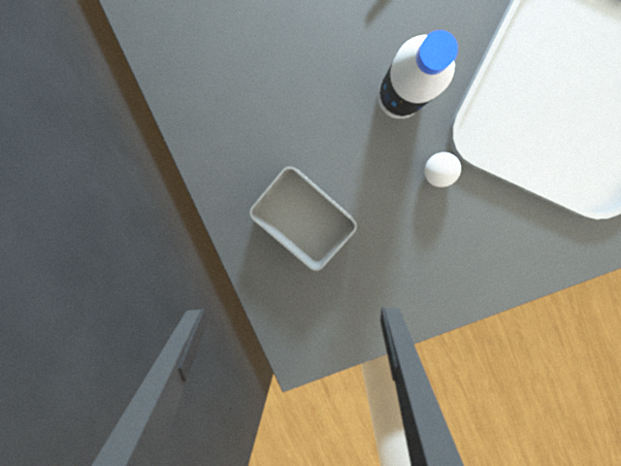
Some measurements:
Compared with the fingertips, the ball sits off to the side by 15.3 centimeters to the right.
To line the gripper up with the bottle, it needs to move 9.7 centimeters to the right.
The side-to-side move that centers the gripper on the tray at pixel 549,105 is 28.6 centimeters to the right.
